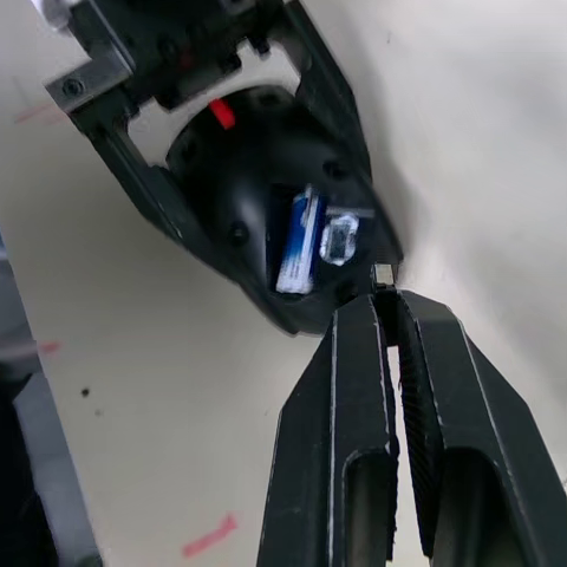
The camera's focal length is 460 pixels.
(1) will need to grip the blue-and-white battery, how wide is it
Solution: 1.0 centimetres
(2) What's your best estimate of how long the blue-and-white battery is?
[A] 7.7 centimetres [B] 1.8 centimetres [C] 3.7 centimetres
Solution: C
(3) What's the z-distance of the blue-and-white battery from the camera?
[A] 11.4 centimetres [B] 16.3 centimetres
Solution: B
